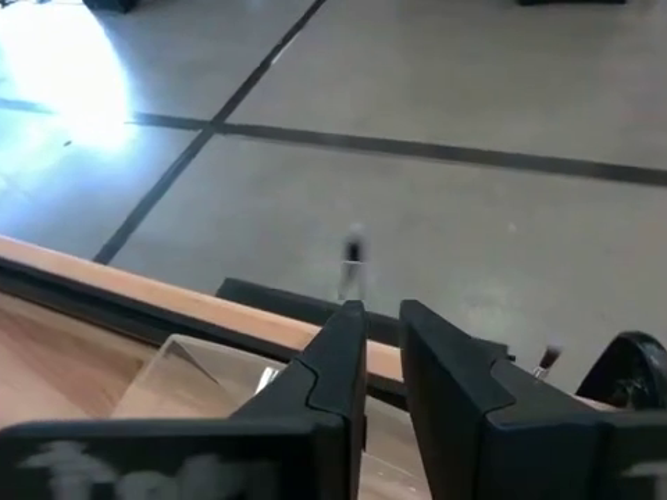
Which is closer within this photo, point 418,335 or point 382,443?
point 418,335

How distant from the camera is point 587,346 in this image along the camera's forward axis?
1061 mm

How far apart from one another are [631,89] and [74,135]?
2.323m

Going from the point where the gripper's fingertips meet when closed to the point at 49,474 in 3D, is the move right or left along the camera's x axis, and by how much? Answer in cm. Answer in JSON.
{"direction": "left", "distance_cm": 3.5}

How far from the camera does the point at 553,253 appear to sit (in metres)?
1.231

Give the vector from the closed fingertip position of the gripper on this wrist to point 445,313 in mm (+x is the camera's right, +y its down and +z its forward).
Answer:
(282, 149, 1079)

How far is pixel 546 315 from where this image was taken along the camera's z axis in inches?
44.36

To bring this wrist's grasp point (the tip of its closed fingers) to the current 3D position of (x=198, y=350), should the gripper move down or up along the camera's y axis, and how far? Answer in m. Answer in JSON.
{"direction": "down", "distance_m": 0.039}

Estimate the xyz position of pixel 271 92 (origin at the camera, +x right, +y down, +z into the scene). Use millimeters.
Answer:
(-271, -694, 1991)

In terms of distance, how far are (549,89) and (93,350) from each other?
1.793 meters

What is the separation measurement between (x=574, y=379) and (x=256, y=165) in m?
1.243

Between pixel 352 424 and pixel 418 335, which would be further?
pixel 418 335

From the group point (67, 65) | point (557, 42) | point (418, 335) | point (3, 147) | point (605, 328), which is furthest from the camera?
point (67, 65)

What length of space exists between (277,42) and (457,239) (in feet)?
5.019

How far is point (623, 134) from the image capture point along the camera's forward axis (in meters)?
1.449

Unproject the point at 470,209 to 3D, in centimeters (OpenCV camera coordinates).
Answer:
(42.3, -12.7, 138.4)

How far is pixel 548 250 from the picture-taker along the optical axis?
1.241 meters

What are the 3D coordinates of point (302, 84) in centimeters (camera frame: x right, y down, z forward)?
(-13.6, -73.0, 198.3)

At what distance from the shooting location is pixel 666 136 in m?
1.404

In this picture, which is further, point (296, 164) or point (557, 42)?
point (557, 42)

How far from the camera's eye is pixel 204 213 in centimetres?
159.7

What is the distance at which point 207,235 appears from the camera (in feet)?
5.007

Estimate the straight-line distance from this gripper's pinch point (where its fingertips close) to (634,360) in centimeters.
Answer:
13.5

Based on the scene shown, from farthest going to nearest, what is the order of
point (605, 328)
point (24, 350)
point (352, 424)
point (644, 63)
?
1. point (644, 63)
2. point (605, 328)
3. point (24, 350)
4. point (352, 424)

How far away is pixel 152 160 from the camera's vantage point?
72.98 inches

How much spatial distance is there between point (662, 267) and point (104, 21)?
10.622 feet

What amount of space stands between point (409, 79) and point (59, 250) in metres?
1.489
